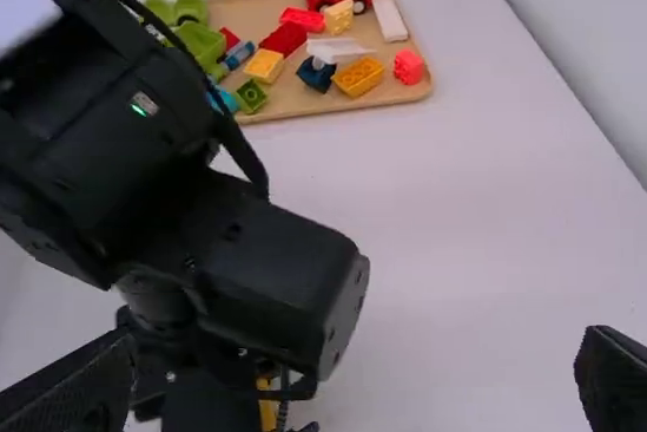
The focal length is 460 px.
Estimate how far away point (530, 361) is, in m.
0.387
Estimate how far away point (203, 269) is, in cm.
16.4
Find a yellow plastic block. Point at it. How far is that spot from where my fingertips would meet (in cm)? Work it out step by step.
Where the fingertips would meet: pixel (360, 354), depth ≈ 9.5 cm
Yellow plastic block: pixel (362, 76), depth ≈ 56.7 cm
Forward = object depth − fingertip depth = 56.7 − 9.5 = 47.2 cm
Right of the fingertips ≈ 0.5 cm
Down from the fingertips ≈ -16.8 cm
Straight-line distance = √(forward² + right² + down²) = √(47.2² + 0.5² + (-16.8)²) = 50.1 cm
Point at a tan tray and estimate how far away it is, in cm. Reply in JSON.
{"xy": [250, 17], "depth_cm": 67.2}
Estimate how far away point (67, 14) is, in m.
0.148
